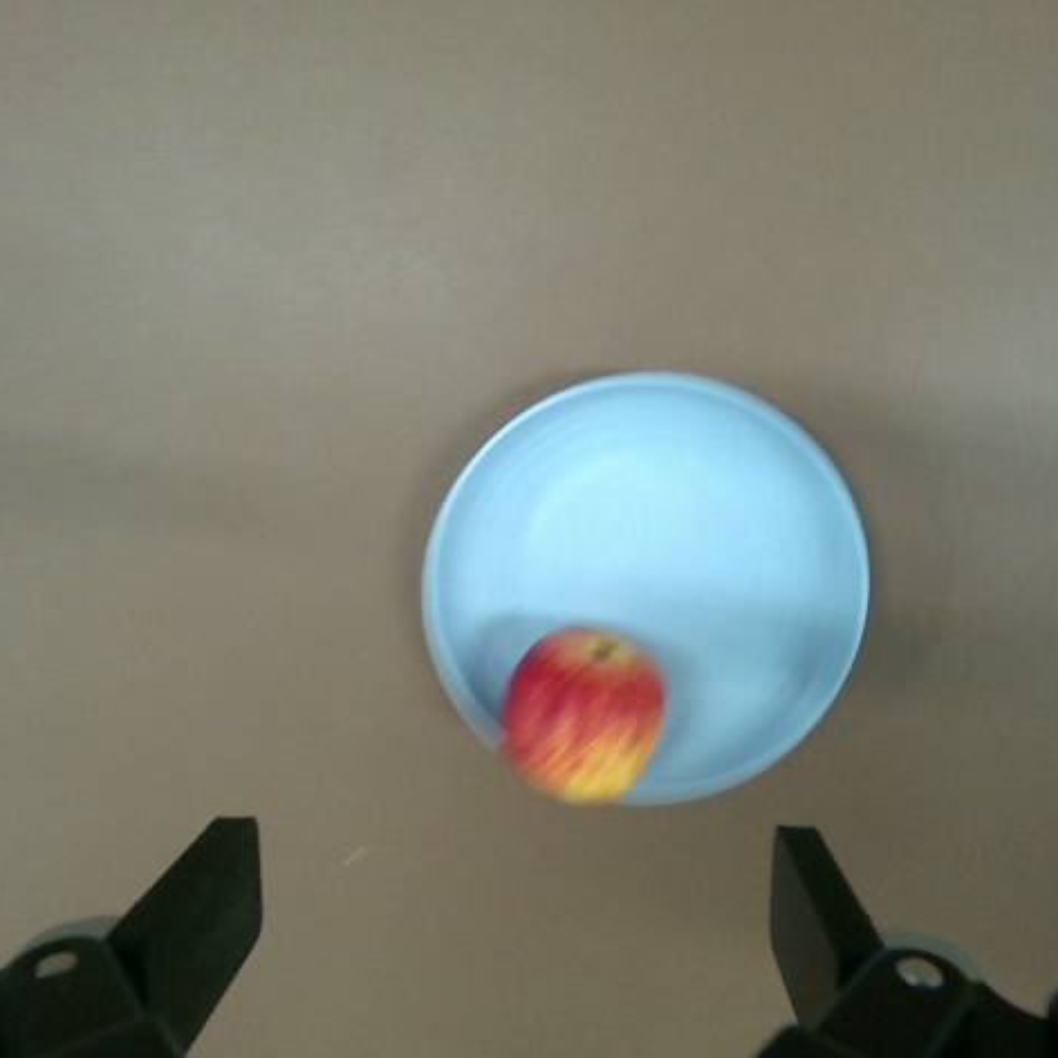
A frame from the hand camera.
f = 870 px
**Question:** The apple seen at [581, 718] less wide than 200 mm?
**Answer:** Yep

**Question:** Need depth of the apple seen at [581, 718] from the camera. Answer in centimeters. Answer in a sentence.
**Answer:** The apple seen at [581, 718] appears at a camera distance of 36.6 cm.

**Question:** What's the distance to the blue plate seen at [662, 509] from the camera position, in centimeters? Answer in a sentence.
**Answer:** From the lens, the blue plate seen at [662, 509] is about 40.3 cm away.

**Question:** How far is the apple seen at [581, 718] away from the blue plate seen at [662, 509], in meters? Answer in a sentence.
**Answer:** In the real scene, the apple seen at [581, 718] and the blue plate seen at [662, 509] are separated by 0.104 m, point to point.

